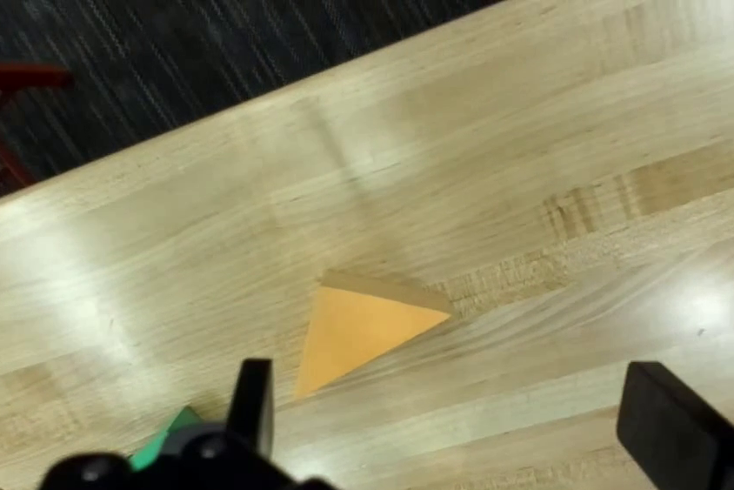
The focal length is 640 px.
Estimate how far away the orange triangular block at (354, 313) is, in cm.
37.5
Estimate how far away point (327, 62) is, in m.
1.23
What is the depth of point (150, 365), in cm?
41.0
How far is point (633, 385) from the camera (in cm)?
15.4
